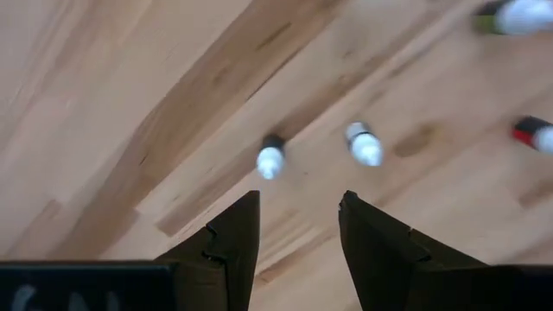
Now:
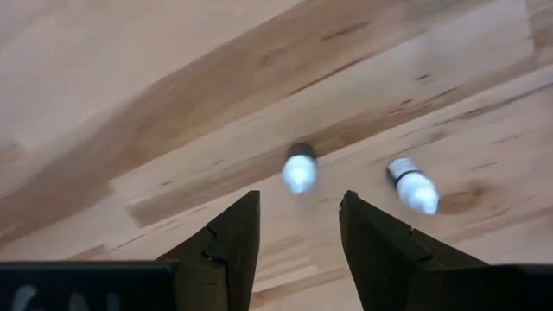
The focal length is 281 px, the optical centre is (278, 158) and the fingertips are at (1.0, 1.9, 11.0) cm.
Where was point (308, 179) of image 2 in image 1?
[275, 166]
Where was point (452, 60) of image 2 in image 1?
[366, 33]
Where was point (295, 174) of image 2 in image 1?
[265, 165]
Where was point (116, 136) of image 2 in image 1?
[126, 173]
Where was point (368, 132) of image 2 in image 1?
[320, 110]
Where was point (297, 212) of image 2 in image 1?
[286, 190]
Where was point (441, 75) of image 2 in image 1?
[361, 48]
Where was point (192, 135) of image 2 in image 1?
[183, 154]
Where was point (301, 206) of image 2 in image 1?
[287, 184]
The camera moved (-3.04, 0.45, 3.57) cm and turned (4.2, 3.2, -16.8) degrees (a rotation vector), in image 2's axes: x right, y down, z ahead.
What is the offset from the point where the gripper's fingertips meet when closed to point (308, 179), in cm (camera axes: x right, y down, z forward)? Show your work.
Same point in image 1: (275, 166)
Lens distortion: small
Corrected for the turn = (275, 166) rotated by (-4.2, -3.2, 16.8) degrees = (254, 183)
Parallax in x = 254 - 308 = -54 px
Pixels from centre = 254 - 278 = -24 px
Depth = (focal length · move right - pixels from centre · move ahead) / parallax = (281 · (-3.04) - (-24) · 3.57) / (-54) = (-854.24 - (-85.68)) / (-54) = -768.56 / (-54) = 14.2 cm
Right of the camera = (x - centre x) · depth / focal length = (308 - 278) · 14.2 / 281 = 1.5 cm
Down from the camera = (y - centre y) · depth / focal length = (179 - 158) · 14.2 / 281 = 1.1 cm
From the fingertips = (right, down, depth) - fingertips = (1.5, 1.1, 14.2) - (1.0, 1.9, 11.0) = (0.5, -0.8, 3.2) cm
Would closing now pinch that exact spot? no
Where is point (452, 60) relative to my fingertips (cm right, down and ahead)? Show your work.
Same point in image 1: (366, 33)
Lens distortion: small
Corrected for the turn = (366, 33) rotated by (-4.2, -3.2, 16.8) degrees = (375, 86)
Parallax in x = 375 - 452 = -77 px
Pixels from centre = 375 - 278 = 97 px
Depth = (focal length · move right - pixels from centre · move ahead) / parallax = (281 · (-3.04) - 97 · 3.57) / (-77) = (-854.24 - 346.29) / (-77) = -1200.53 / (-77) = 15.6 cm
Right of the camera ≈ 9.8 cm
Down from the camera ≈ -5.5 cm
From the fingertips = (right, down, depth) - fingertips = (9.8, -5.5, 15.6) - (1.0, 1.9, 11.0) = (8.8, -7.4, 4.6) cm
Would closing now pinch that exact spot? no
